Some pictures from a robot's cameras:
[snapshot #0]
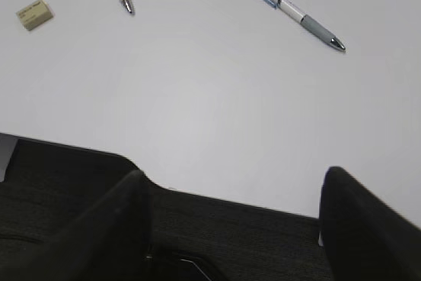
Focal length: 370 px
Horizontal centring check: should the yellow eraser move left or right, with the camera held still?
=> right
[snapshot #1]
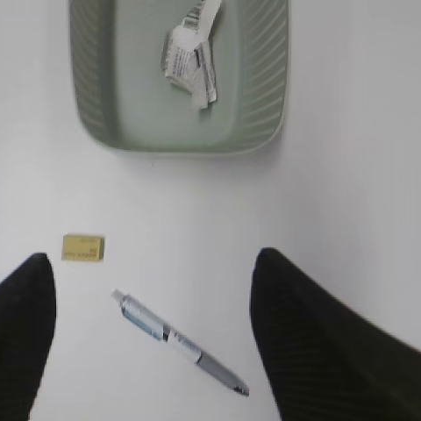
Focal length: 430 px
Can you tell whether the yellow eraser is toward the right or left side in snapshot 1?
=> left
